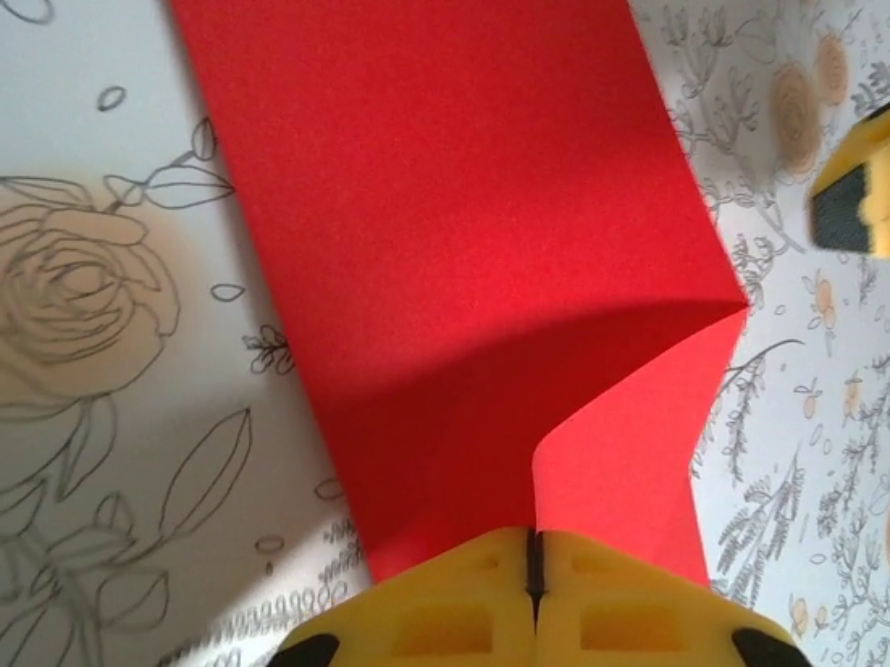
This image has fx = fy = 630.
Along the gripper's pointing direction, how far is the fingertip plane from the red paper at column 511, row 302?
45 mm.
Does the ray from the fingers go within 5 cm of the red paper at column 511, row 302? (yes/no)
Yes.
